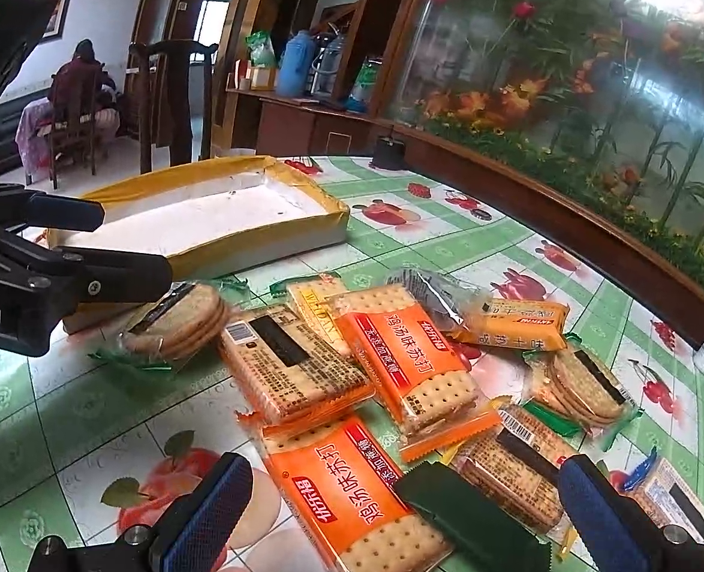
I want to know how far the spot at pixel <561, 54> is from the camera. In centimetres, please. 95.3
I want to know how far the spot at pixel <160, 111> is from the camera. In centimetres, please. 96.4
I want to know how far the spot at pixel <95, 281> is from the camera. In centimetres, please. 10.1
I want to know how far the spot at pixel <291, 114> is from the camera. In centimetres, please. 158.1
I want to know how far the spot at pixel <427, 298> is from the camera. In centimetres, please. 27.6
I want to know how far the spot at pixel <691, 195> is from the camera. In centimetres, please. 81.0
